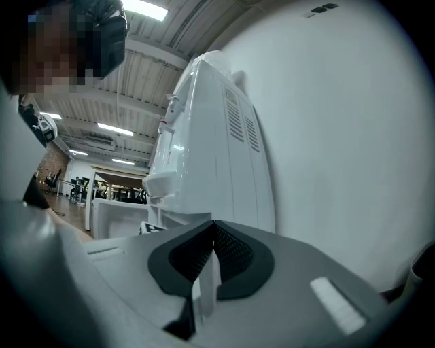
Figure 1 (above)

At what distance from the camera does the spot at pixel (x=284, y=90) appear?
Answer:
11 inches.
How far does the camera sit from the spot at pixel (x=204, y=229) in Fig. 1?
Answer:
3 inches.
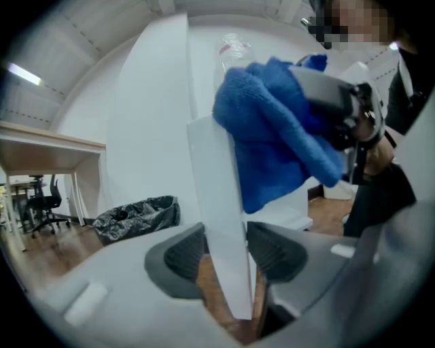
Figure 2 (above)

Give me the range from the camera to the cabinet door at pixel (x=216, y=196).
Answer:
4 inches.
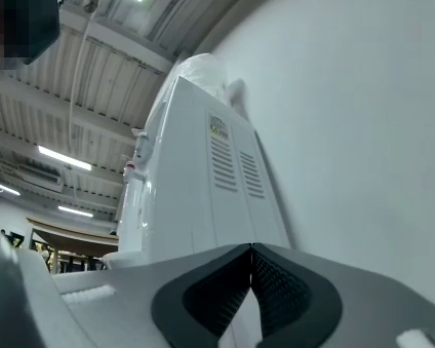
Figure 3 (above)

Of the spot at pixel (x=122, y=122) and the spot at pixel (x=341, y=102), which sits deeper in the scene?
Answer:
The spot at pixel (x=122, y=122).
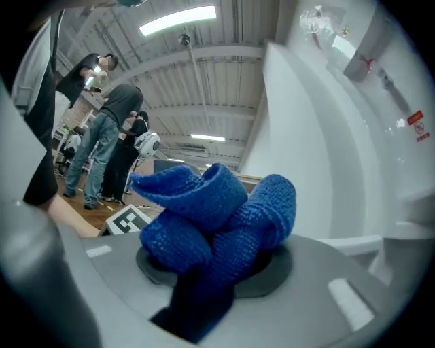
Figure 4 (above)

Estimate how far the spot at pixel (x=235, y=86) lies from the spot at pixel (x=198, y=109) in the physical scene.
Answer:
49 inches.
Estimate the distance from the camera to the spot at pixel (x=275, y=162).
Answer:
27 inches.
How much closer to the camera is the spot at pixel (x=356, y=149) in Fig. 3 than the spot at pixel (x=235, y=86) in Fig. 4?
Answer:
71 inches.
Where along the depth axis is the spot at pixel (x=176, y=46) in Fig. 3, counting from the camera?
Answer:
72 inches.
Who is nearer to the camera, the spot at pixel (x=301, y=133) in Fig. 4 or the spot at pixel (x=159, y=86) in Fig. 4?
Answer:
The spot at pixel (x=301, y=133) in Fig. 4.
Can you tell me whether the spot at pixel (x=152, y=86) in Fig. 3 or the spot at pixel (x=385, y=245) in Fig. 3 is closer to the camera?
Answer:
The spot at pixel (x=385, y=245) in Fig. 3.
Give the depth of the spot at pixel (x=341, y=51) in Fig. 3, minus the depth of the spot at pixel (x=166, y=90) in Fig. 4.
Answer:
-82 inches.
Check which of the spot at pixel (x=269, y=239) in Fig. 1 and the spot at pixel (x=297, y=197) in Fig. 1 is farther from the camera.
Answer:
The spot at pixel (x=297, y=197) in Fig. 1.
